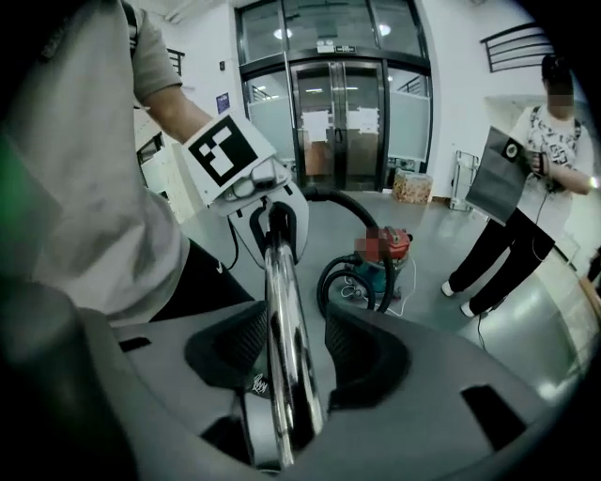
For the surface at (x=381, y=262) versus the surface at (x=402, y=188), the deeper object is the surface at (x=402, y=188).
Weighing the hose at (x=329, y=282) against the surface at (x=412, y=199) for camera distance, the nearer is the hose at (x=329, y=282).
From where the picture was taken, the surface at (x=407, y=202) is about 2.2 m away.
Along the optical axis, the surface at (x=400, y=202) is offset behind the canister at (x=394, y=249) by 1.5 m.
The depth of the surface at (x=411, y=140) is 2.0 m.
The range from the camera to the surface at (x=362, y=143) is 2.3 m.
